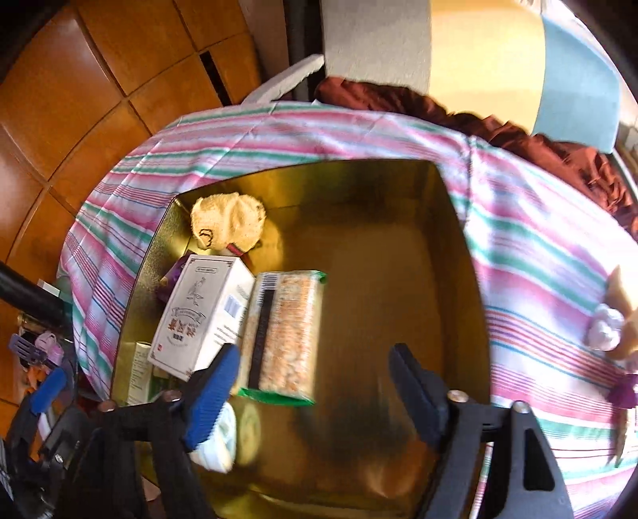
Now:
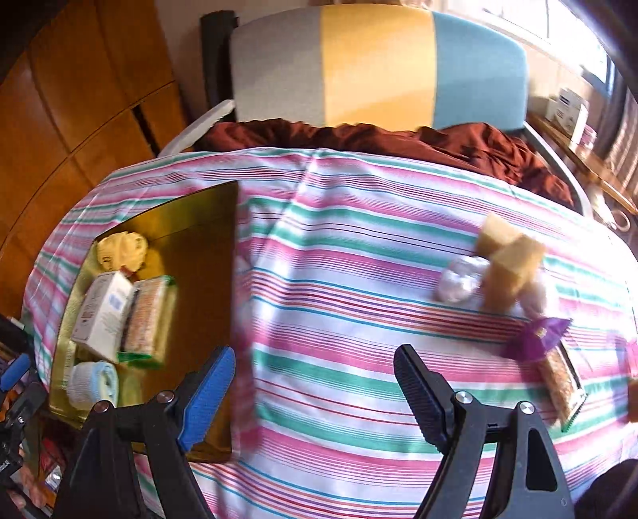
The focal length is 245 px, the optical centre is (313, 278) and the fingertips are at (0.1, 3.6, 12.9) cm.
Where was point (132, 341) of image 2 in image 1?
[273, 376]
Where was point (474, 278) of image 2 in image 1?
[617, 333]
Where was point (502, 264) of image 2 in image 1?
[634, 325]
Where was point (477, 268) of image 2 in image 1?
[619, 323]
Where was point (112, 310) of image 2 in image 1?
[227, 320]
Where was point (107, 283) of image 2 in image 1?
[220, 277]
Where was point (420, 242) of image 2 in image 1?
[576, 280]
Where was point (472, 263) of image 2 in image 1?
[617, 319]
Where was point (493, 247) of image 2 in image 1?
[626, 304]
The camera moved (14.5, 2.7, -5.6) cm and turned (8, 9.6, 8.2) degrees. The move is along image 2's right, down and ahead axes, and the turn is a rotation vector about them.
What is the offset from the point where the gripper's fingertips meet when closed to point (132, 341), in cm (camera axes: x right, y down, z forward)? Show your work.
Same point in image 1: (273, 376)
Lens distortion: too large to triangulate
Estimated depth: about 19.3 cm
Right of the camera: about -18.5 cm
Down from the camera: about 6.4 cm
Offset = (right, down, depth) - fingertips = (-18.5, 6.4, 19.3) - (0.1, 3.6, 12.9) = (-18.6, 2.8, 6.4) cm
Between the fingers? no
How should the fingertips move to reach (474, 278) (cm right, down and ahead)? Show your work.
Same point in image 1: (617, 333)
Lens distortion: too large to triangulate
Estimated depth: about 18.1 cm
Right of the camera: about 14.0 cm
Down from the camera: about 0.0 cm
Offset = (right, down, depth) - fingertips = (14.0, 0.0, 18.1) - (0.1, 3.6, 12.9) = (13.9, -3.6, 5.2) cm
Between the fingers? no
